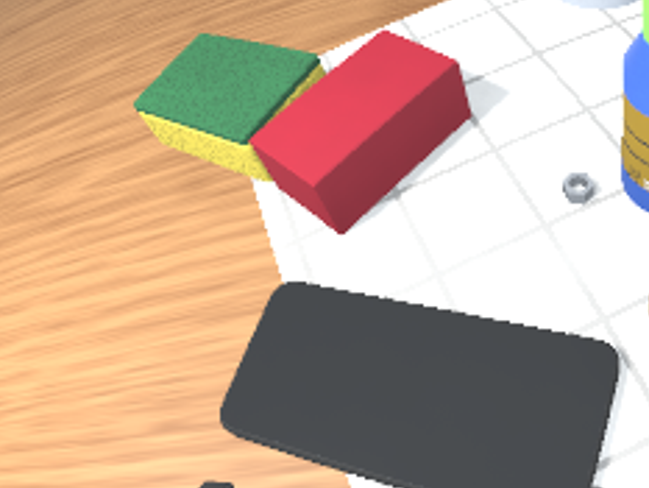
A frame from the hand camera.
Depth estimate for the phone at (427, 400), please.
About 9.5 inches.
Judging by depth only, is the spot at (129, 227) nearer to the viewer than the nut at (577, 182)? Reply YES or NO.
NO.
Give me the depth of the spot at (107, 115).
About 17.8 inches.
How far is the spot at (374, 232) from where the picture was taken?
About 12.1 inches.
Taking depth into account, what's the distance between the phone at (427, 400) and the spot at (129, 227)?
About 8.4 inches.
